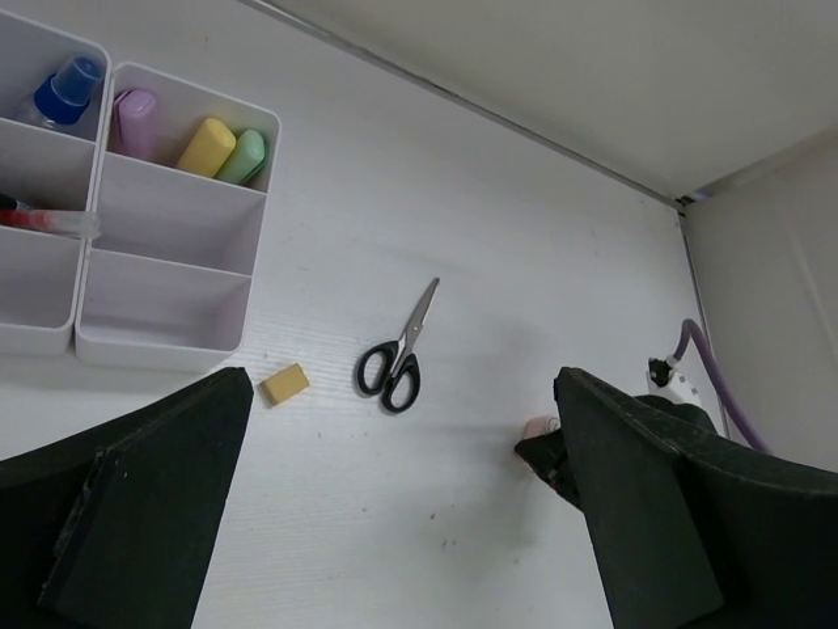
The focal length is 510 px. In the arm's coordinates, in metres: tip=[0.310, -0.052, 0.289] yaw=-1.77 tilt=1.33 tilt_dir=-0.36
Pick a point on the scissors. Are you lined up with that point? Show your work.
Scissors: at (400, 363)
Where the gripper would land, going straight down: (199, 468)
Gap right in the image ≈ 0.162 m
Gap up in the image ≈ 0.105 m
Image right, in the arm's axes = (cos(yaw), sin(yaw)) = (cos(-1.77), sin(-1.77)) = (-0.198, -0.980)
Image up, in the arm's axes = (-sin(yaw), cos(yaw)) = (0.980, -0.198)
Move = gap right × image right + gap up × image up = 0.162 × (-0.198, -0.980) + 0.105 × (0.980, -0.198) = (0.071, -0.180) m
New position = tip + move = (0.310, -0.052) + (0.071, -0.180) = (0.381, -0.232) m
Length of the move = √(0.071² + (-0.180)²) = 0.193 m
Lined up (within 0.02 m)? 0.193 ≥ 0.02, so no
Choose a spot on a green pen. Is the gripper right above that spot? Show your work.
Green pen: at (245, 163)
Where the gripper would land, going straight down: (199, 468)
Gap right in the image ≈ -0.023 m (measured parallel to the ground, though from here the point appears right of the landing spot)
Gap up in the image ≈ 0.181 m
Image right, in the arm's axes = (cos(yaw), sin(yaw)) = (cos(-1.77), sin(-1.77)) = (-0.198, -0.980)
Image up, in the arm's axes = (-sin(yaw), cos(yaw)) = (0.980, -0.198)
Move = gap right × image right + gap up × image up = -0.023 × (-0.198, -0.980) + 0.181 × (0.980, -0.198) = (0.182, -0.013) m
New position = tip + move = (0.310, -0.052) + (0.182, -0.013) = (0.492, -0.065) m
Length of the move = √(0.182² + (-0.013)²) = 0.182 m
Lined up (within 0.02 m)? 0.182 ≥ 0.02, so no
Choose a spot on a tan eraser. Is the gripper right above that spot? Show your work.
Tan eraser: at (286, 383)
Where the gripper would land, going straight down: (199, 468)
Gap right in the image ≈ 0.053 m
Gap up in the image ≈ 0.069 m
Image right, in the arm's axes = (cos(yaw), sin(yaw)) = (cos(-1.77), sin(-1.77)) = (-0.198, -0.980)
Image up, in the arm's axes = (-sin(yaw), cos(yaw)) = (0.980, -0.198)
Move = gap right × image right + gap up × image up = 0.053 × (-0.198, -0.980) + 0.069 × (0.980, -0.198) = (0.057, -0.066) m
New position = tip + move = (0.310, -0.052) + (0.057, -0.066) = (0.367, -0.118) m
Length of the move = √(0.057² + (-0.066)²) = 0.087 m
Lined up (within 0.02 m)? 0.087 ≥ 0.02, so no
